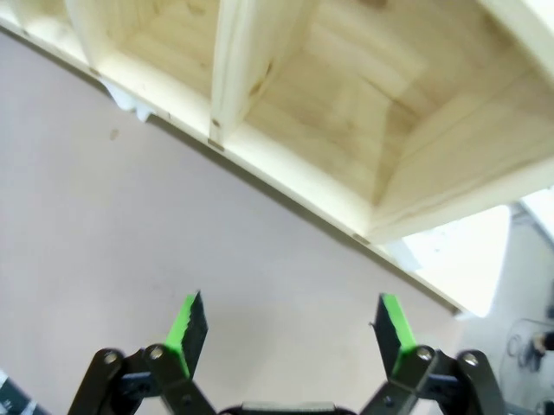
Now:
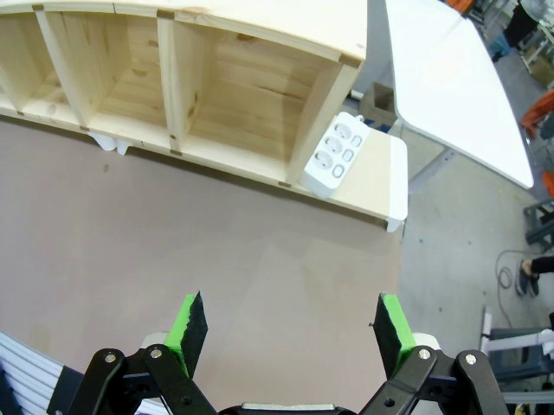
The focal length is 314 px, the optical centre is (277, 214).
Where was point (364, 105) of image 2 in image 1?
hidden
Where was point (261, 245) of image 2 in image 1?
[300, 308]
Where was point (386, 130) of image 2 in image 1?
hidden
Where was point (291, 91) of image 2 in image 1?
[406, 100]
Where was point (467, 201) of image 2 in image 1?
[506, 256]
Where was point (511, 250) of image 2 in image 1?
[529, 319]
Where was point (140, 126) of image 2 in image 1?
[172, 88]
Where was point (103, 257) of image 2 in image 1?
[78, 263]
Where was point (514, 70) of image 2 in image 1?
out of view
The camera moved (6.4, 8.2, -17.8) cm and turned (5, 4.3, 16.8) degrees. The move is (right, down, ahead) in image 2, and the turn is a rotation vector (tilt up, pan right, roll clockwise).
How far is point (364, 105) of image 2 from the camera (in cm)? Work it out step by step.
Same point in image 1: hidden, so can't triangulate
Depth by eye ≈ 191.8 cm
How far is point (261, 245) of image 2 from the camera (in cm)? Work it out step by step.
Same point in image 1: (300, 308)
Lens distortion: small
Without the rotation = (300, 308) rotated by (-5, -4.3, -16.8) degrees = (308, 330)
Shift in y = 330 - 245 = 85 px
Pixels from centre = 330 - 214 = 116 px
Depth = (focal length * move down - pixels from centre * move ahead) / shift = (314 * 8.2 - 116 * (-17.8)) / 85 = (2574.8 - (-2064.8)) / 85 = 4639.6 / 85 = 54.6 cm
